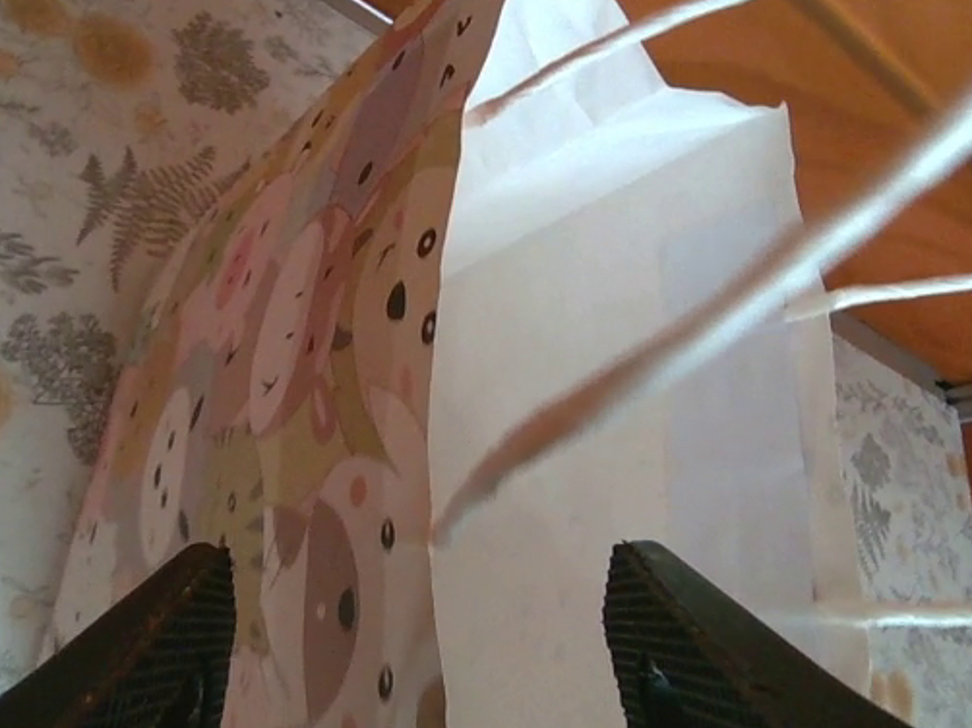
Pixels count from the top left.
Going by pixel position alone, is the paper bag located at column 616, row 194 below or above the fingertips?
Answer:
above
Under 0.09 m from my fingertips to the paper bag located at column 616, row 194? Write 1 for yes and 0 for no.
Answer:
0
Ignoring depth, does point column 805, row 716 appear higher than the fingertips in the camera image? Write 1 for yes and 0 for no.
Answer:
0
